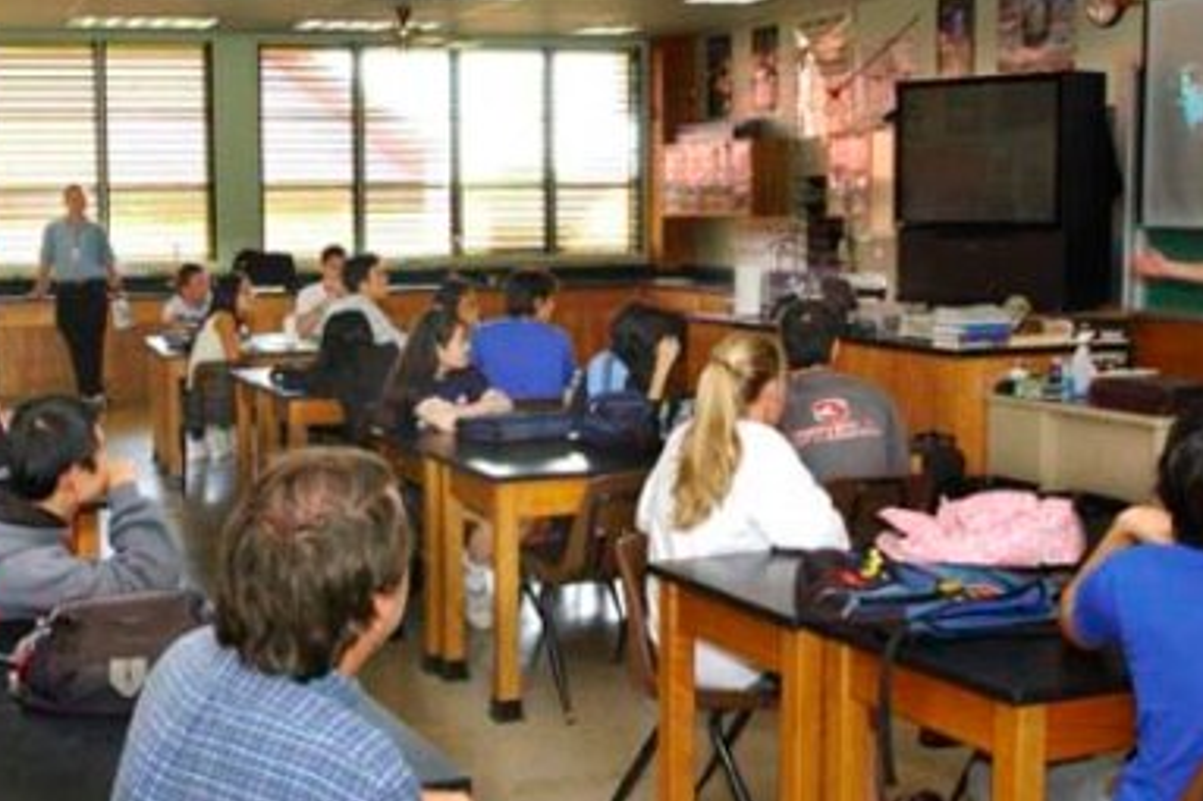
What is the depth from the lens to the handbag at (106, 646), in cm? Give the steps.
Edges: (16, 645), (197, 627)
Physical size across the line of sight ≈ 27.0 cm
Apparent size = √((197 − 16)² + (645 − 627)²) = 182 px
Focal length ≈ 1790 px
Distance = focal length × physical size / apparent size = 1790 × 27.0 / 182 = 265.5 cm
